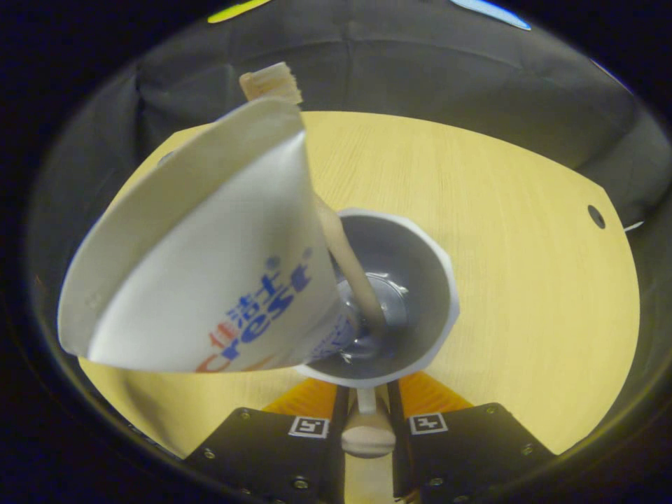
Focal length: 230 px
Question: Of the two, the surface at (330, 148) and the surface at (432, 201), which is closest to the camera?
Answer: the surface at (432, 201)

Question: Is the surface at (451, 342) in excess of 300 millimetres from the lens? Write 1 for yes and 0 for no.
Answer: 0

Question: how far away is the surface at (488, 158) from the camera in this shot
Answer: about 260 millimetres

Question: Which is farther from the spot the photo was taken from, the surface at (500, 239) or the surface at (476, 346)?
Answer: the surface at (500, 239)

Question: How far is the surface at (348, 164) from me, looking through this camera?
Answer: about 270 millimetres

Question: Quick check: how far is the surface at (500, 239) from the surface at (451, 342)?
Answer: about 138 millimetres

